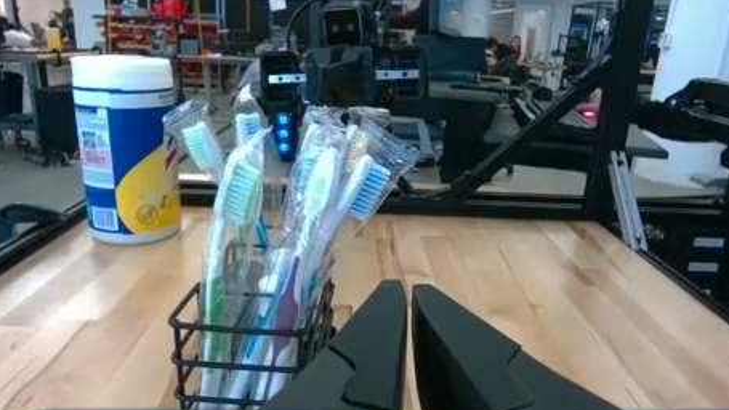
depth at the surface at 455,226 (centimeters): 72.5
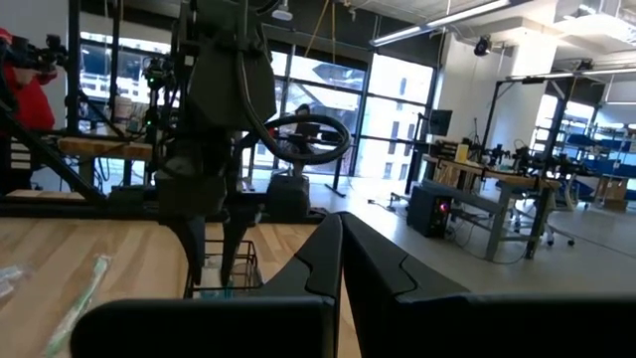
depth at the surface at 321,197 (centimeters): 404.0
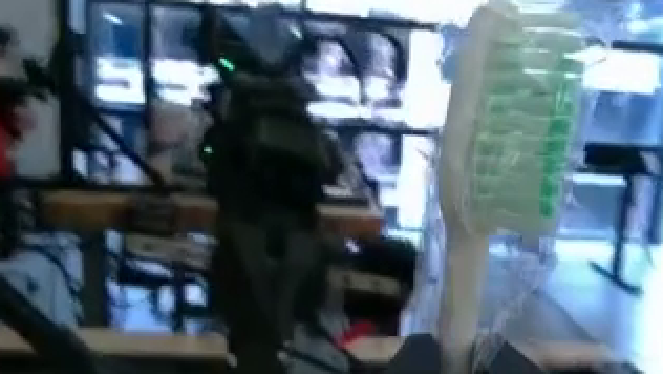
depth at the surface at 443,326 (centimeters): 9.8
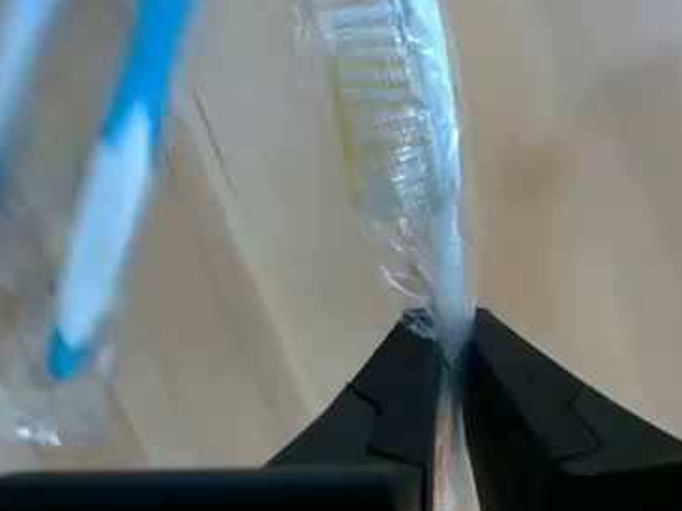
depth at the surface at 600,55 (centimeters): 16.6
